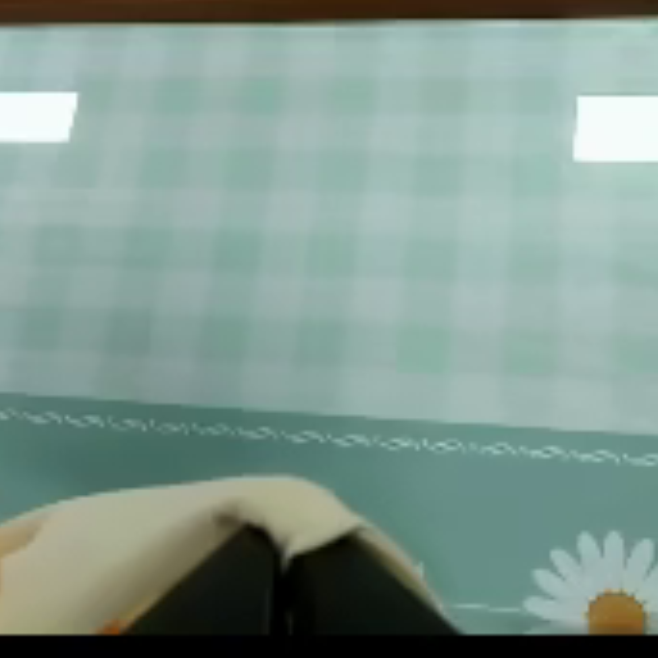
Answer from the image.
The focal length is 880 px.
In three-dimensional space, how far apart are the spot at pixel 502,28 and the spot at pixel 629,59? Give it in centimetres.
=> 10.8
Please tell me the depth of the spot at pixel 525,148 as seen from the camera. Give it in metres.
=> 0.731
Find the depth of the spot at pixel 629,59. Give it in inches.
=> 29.6
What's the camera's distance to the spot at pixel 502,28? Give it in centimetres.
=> 77.9
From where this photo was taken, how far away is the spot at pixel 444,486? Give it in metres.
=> 0.629
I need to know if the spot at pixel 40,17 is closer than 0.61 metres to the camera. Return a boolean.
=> false
